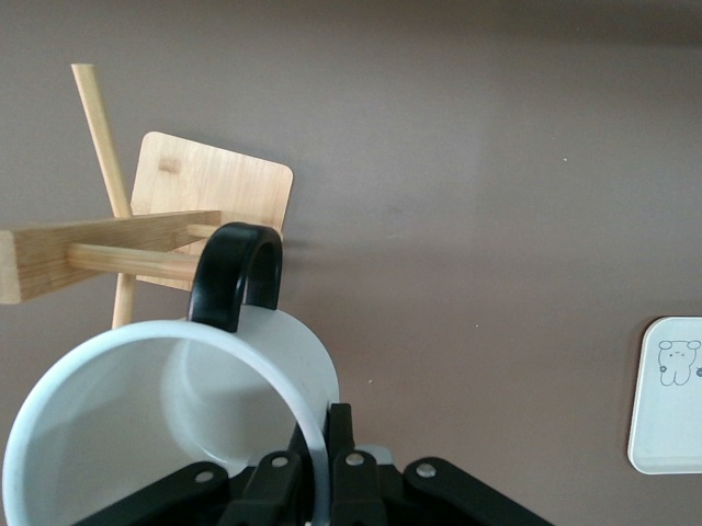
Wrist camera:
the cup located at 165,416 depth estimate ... 19 centimetres
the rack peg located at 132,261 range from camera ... 20 centimetres
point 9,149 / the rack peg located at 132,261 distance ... 37 centimetres
